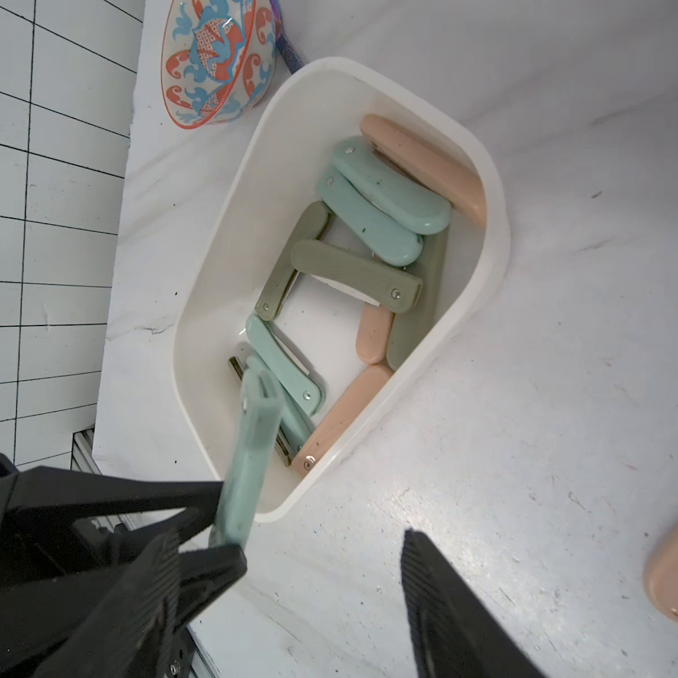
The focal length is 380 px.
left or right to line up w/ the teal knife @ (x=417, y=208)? Right!
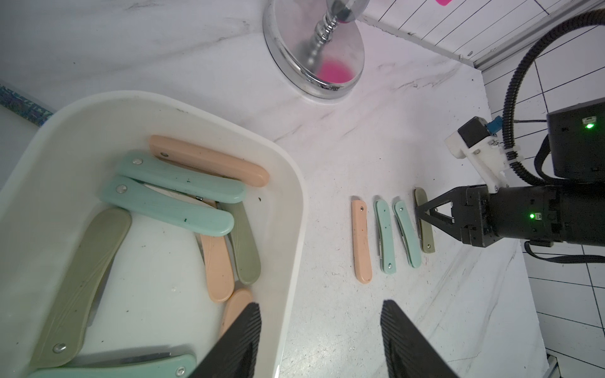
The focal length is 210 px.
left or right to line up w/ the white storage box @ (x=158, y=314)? Left!
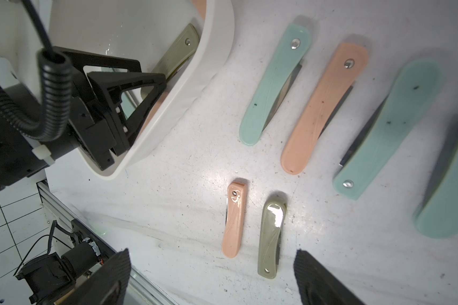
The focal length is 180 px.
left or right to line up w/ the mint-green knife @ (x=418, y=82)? Right!
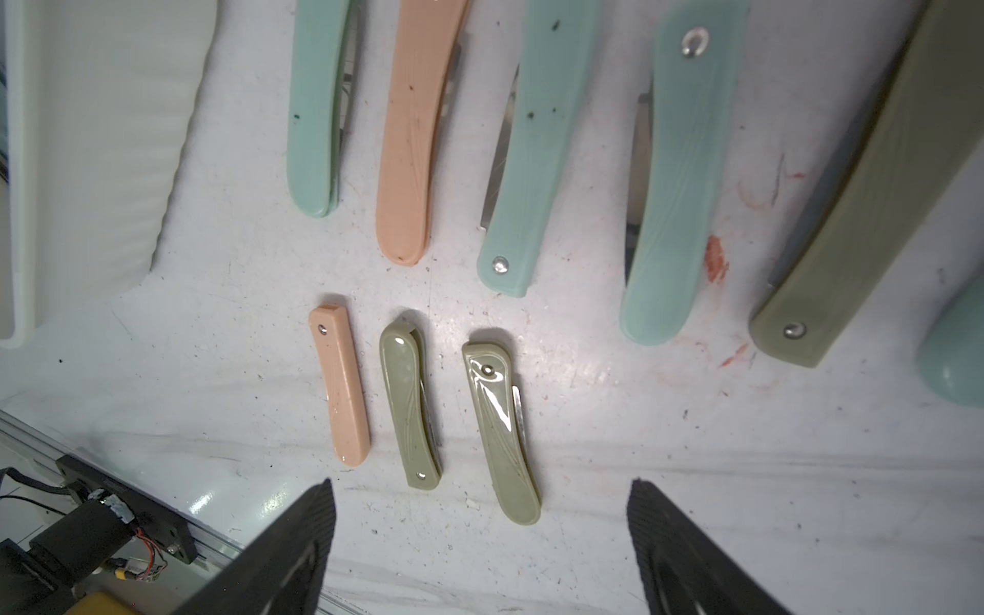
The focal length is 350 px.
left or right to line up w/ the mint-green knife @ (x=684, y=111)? Right!
